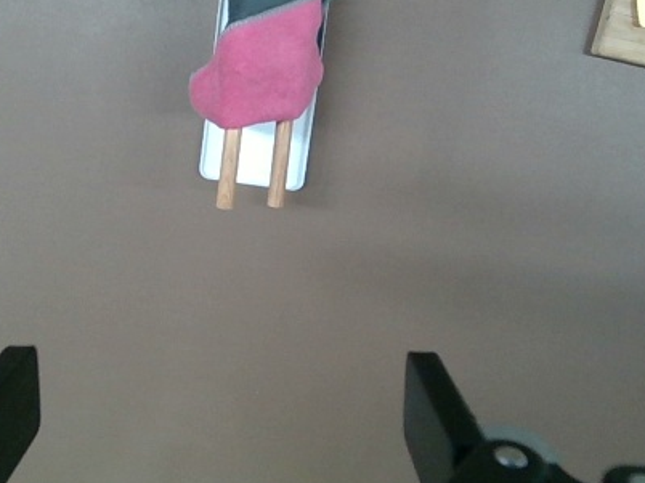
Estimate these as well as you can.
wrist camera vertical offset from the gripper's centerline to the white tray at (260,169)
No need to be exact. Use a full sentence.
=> The up/down offset of the white tray from the tool axis, in the gripper's frame, is 1 centimeter up.
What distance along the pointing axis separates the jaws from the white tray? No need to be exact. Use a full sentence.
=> In the gripper's forward direction, the gap from the tips to the white tray measures 42 centimeters.
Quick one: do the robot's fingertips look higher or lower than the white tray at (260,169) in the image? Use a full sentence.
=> The robot's fingertips are lower in the image.
